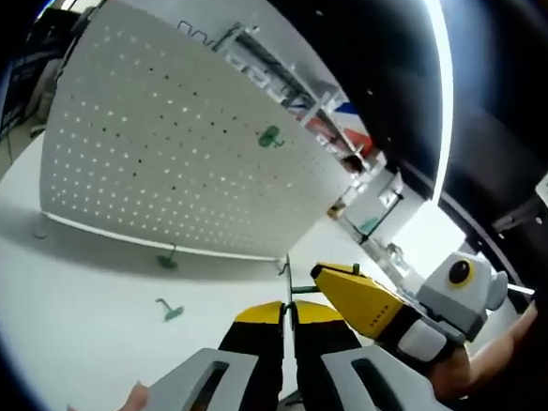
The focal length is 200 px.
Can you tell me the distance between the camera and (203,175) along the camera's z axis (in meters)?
0.332

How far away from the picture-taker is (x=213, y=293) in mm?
386

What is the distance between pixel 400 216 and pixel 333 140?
310.5 cm

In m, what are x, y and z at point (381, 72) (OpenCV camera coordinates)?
(1.540, -1.967, 2.134)

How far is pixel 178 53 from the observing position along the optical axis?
183mm

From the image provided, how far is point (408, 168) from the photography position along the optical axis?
4222mm

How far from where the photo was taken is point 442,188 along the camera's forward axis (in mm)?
3636

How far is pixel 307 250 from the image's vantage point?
36.27 inches

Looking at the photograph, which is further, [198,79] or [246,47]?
[246,47]

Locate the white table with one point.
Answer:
(66, 306)

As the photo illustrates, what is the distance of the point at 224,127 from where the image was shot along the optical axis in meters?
0.292

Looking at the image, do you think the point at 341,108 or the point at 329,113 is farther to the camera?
the point at 341,108

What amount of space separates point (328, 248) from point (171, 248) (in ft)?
3.153

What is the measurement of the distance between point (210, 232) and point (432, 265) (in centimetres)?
565.7

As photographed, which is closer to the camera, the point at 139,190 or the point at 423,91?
the point at 139,190

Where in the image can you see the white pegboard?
(169,147)

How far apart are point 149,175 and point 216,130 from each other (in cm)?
13.1

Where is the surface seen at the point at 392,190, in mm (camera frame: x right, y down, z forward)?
(1352, -171, 1992)

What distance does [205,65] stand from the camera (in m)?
0.212
